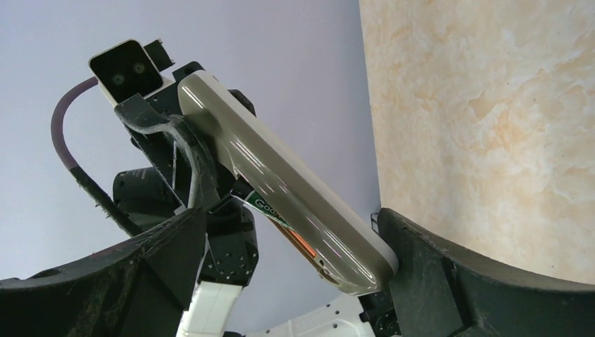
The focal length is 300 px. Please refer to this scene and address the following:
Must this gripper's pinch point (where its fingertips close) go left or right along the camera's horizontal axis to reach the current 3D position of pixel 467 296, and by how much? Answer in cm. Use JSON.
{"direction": "right", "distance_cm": 4.4}

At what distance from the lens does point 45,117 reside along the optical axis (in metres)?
0.618

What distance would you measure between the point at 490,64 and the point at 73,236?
2.705 ft

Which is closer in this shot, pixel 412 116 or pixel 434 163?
pixel 434 163

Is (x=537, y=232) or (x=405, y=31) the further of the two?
(x=405, y=31)

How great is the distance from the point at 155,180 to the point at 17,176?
0.570 metres

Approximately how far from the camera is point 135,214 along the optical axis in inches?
10.94

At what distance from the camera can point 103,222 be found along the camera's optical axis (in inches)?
26.26

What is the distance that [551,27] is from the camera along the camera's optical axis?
0.262 metres

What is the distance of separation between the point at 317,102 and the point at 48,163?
0.592 metres

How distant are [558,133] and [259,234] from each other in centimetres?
58.9

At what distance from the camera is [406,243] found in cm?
10.8

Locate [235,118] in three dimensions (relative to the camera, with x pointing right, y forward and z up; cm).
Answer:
(-2.7, 13.4, 2.3)

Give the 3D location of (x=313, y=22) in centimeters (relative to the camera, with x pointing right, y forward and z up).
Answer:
(3.6, 67.5, 33.1)

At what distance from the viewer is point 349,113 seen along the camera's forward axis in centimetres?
71.7

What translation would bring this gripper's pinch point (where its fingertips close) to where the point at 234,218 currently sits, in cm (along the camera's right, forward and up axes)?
(-6.2, 16.8, -3.0)

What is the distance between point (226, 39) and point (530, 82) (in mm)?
560

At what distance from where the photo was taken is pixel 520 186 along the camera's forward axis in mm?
321

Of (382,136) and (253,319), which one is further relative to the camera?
(253,319)

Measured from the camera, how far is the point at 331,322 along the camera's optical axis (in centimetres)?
43.4

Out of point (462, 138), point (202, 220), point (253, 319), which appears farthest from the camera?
point (253, 319)

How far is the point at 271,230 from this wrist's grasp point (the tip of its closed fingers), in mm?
597

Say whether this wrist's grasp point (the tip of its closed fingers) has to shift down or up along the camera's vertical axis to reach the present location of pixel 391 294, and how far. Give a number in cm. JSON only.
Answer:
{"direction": "down", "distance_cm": 3.0}

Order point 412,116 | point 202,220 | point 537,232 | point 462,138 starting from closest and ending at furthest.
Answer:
point 202,220, point 537,232, point 462,138, point 412,116

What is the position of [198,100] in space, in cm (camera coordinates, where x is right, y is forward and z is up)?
(-4.6, 13.9, 3.2)

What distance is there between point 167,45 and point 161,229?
638 mm

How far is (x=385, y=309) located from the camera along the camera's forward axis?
0.419 meters
